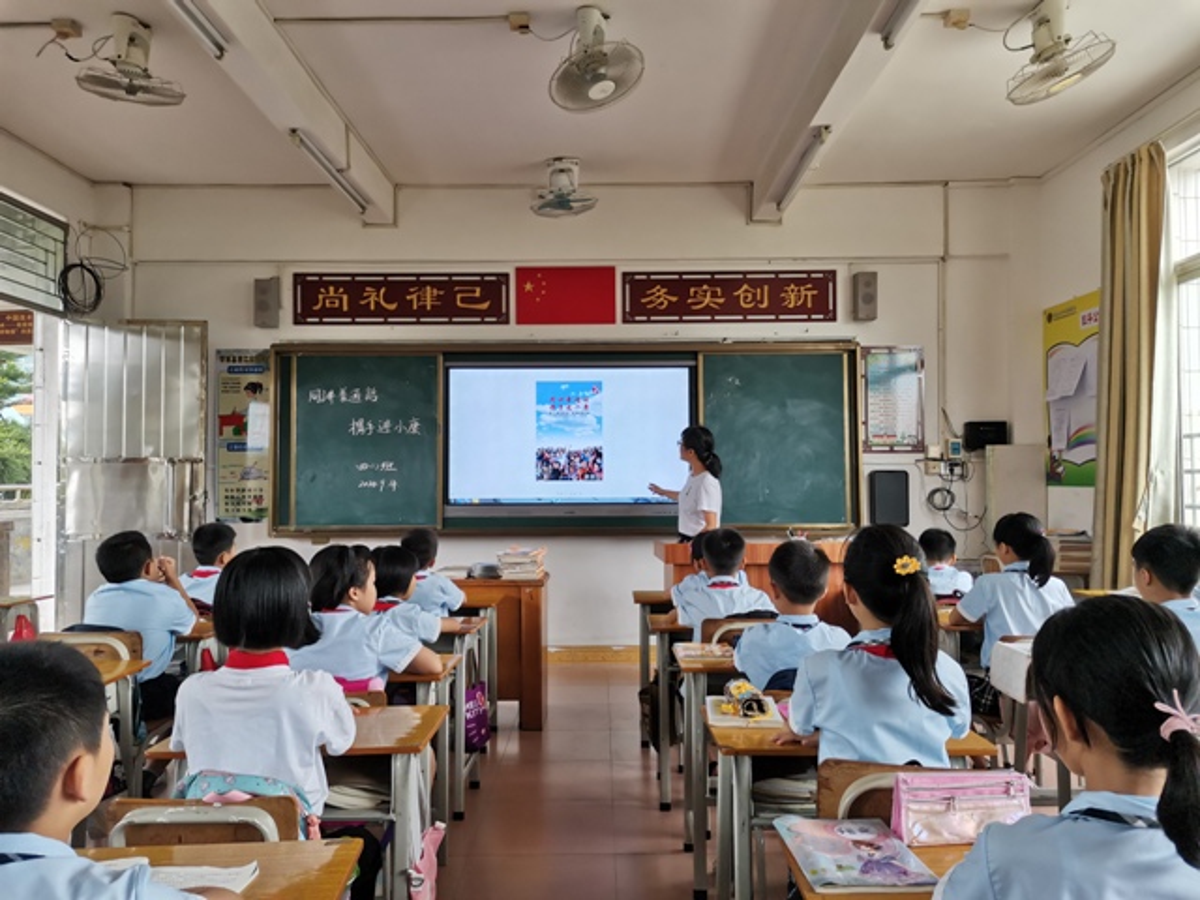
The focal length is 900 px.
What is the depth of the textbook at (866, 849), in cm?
141.2
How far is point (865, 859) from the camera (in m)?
1.406
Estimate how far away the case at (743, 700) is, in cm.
211.1
